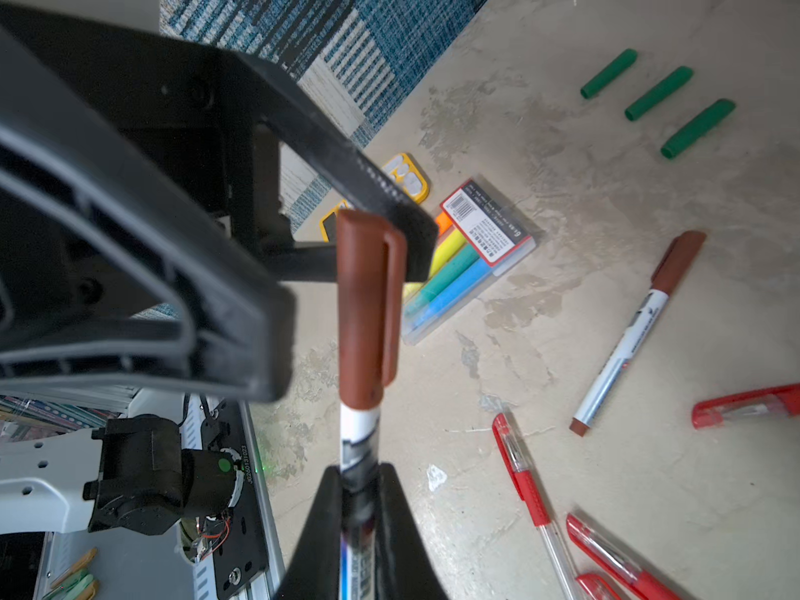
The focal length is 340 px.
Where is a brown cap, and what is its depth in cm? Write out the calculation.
Position in the image: (686, 244)
Opposite edges: (659, 290), (694, 230)
Size in the image = sqrt((694 - 659)^2 + (290 - 230)^2) = 69 px
Actual size ≈ 4.3 cm
Distance from the camera = focal length * actual size / size in the image = 340 * 4.3 / 69 = 21.2 cm
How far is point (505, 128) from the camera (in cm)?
35.1
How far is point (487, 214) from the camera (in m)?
0.307
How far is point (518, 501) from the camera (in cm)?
23.1
